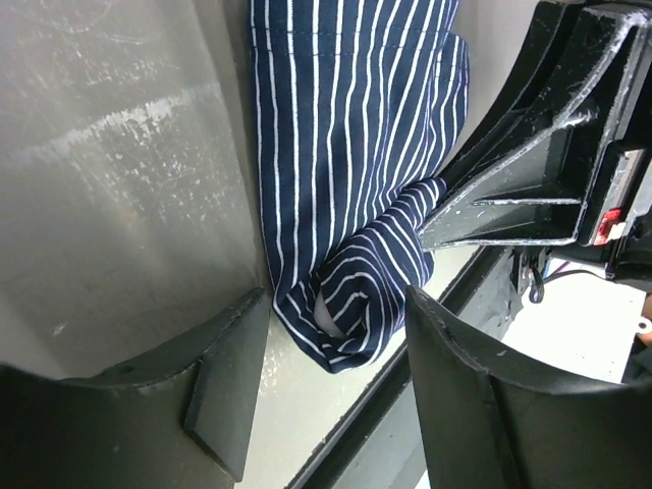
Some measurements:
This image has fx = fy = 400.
Approach-axis distance from fingertips to the striped cloth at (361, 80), please. Roughly is fine.
2 inches

